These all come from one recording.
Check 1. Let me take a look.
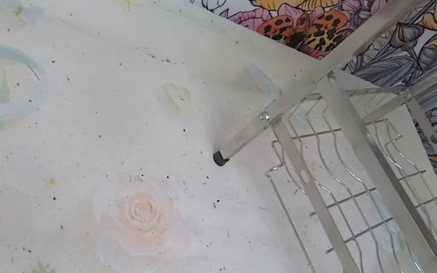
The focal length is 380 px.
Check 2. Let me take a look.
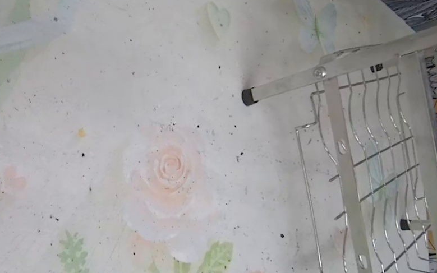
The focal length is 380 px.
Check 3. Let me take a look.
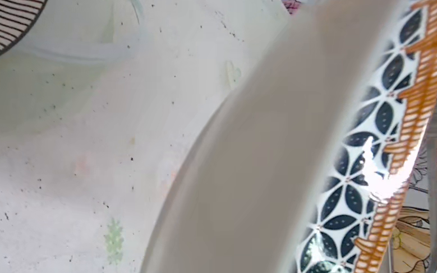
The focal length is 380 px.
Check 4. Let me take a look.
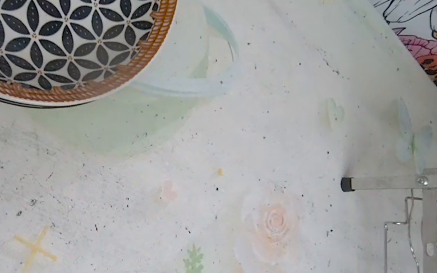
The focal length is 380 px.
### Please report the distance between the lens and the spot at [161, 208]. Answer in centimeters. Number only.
30.6

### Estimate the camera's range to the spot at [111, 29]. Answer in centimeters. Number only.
26.3

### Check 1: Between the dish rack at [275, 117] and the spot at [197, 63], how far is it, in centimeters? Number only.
16.6

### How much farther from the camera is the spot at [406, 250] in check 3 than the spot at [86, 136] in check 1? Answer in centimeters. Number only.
52.0

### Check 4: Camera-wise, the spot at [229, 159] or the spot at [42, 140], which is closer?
spot at [42, 140]

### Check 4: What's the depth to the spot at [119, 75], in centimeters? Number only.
24.0

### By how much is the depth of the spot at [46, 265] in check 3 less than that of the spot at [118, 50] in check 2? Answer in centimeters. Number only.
5.4

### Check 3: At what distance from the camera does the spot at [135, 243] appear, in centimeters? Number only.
32.1

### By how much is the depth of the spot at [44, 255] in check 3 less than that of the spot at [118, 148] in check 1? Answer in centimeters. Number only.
11.9

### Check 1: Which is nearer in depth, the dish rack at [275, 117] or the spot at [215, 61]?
dish rack at [275, 117]

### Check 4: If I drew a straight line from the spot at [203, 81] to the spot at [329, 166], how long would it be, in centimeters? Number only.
19.8

